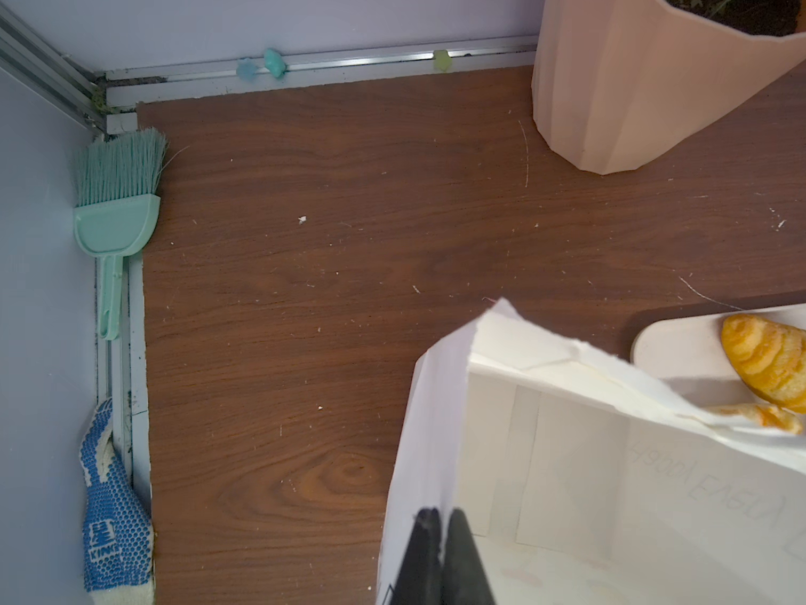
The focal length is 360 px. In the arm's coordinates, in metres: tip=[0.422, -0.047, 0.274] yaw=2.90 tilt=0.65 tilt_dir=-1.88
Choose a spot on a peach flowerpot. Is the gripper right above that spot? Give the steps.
Peach flowerpot: at (644, 75)
Going straight down, the gripper lands at: (421, 410)
Error right in the image ≈ 0.141 m
Error up in the image ≈ 0.211 m
Image right, in the arm's axes = (cos(yaw), sin(yaw)) = (cos(2.90), sin(2.90)) = (-0.971, 0.239)
Image up, in the arm's axes = (-sin(yaw), cos(yaw)) = (-0.239, -0.971)
Move = error right · image right + error up · image up = 0.141 · (-0.971, 0.239) + 0.211 · (-0.239, -0.971) = (-0.187, -0.171) m
Goal = tip + move = (0.422, -0.047) + (-0.187, -0.171) = (0.235, -0.218) m
Distance to move = √((-0.187)² + (-0.171)²) = 0.253 m
Lined up (within 0.02 m)? 0.253 ≥ 0.02, so no
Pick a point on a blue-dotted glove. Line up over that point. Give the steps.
Blue-dotted glove: at (111, 512)
Going straight down, the gripper lands at: (421, 410)
Error right in the image ≈ -0.287 m
Error up in the image ≈ -0.085 m
Image right, in the arm's axes = (cos(yaw), sin(yaw)) = (cos(2.90), sin(2.90)) = (-0.971, 0.239)
Image up, in the arm's axes = (-sin(yaw), cos(yaw)) = (-0.239, -0.971)
Move = error right · image right + error up · image up = -0.287 · (-0.971, 0.239) + (-0.085) · (-0.239, -0.971) = (0.299, 0.014) m
Goal = tip + move = (0.422, -0.047) + (0.299, 0.014) = (0.721, -0.033) m
Distance to move = √(0.299² + 0.014²) = 0.299 m
Lined up before moving (within 0.02 m)? 0.299 ≥ 0.02, so no
